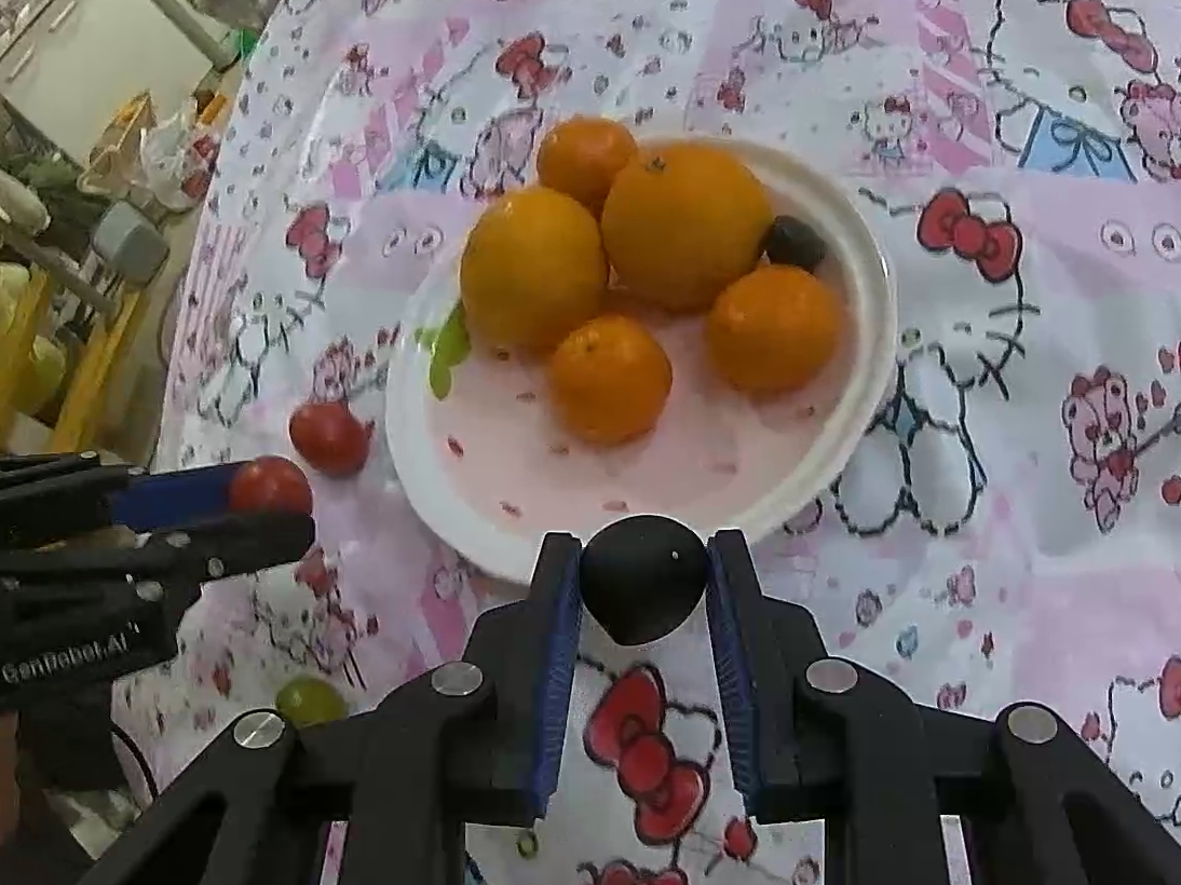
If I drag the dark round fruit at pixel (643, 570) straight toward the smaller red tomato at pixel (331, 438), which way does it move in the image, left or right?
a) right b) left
b) left
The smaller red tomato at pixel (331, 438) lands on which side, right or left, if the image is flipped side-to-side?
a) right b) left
a) right
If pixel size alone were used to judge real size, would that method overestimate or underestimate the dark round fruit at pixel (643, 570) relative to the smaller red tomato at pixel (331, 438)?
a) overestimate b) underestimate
a) overestimate
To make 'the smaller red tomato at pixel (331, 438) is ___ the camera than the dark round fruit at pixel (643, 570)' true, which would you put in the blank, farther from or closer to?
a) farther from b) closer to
a) farther from
